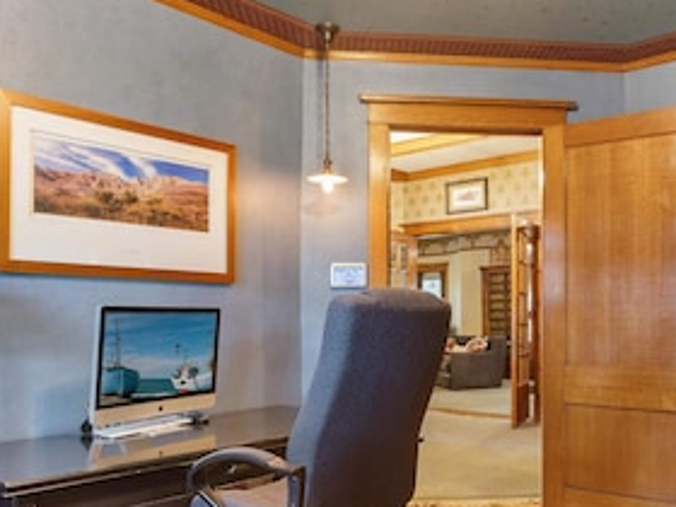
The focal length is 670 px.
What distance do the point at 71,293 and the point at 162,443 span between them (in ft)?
2.60

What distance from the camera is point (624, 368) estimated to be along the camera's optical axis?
10.8 ft

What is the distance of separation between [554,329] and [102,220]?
232cm

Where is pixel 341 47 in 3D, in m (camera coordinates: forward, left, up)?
(3.77, -0.04, 1.11)

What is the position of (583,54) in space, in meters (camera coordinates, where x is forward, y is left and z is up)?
(3.75, -1.40, 1.11)

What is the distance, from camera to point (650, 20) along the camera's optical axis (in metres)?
3.38

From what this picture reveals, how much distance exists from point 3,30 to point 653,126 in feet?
9.46

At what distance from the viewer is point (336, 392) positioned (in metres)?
1.78

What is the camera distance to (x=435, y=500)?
4.02m

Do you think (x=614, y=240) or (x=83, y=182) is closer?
(x=83, y=182)

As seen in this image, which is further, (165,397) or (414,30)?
(414,30)

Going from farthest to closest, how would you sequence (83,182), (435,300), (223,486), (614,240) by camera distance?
(614,240) → (83,182) → (223,486) → (435,300)

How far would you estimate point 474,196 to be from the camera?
8.21m

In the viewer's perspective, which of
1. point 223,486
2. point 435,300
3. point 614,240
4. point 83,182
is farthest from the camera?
point 614,240

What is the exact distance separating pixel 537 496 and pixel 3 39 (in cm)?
368

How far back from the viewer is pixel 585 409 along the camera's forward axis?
3415mm

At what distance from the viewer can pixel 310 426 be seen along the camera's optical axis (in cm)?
182

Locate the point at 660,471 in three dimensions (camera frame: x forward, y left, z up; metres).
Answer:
(3.13, -1.62, -1.10)

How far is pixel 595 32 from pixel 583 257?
3.93 ft

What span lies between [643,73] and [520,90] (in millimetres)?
719

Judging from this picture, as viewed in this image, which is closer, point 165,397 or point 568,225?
point 165,397

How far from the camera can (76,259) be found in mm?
2784

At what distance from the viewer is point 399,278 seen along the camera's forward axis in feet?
29.3
